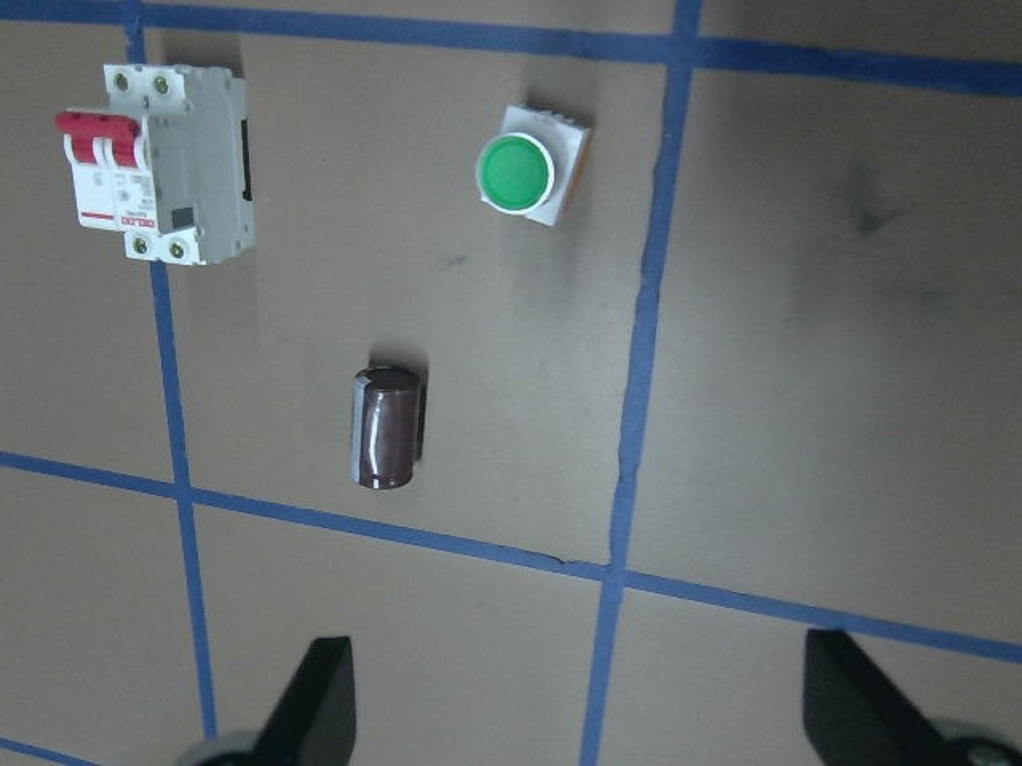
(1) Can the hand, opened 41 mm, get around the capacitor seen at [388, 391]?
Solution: yes
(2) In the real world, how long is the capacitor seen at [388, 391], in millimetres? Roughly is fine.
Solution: 56
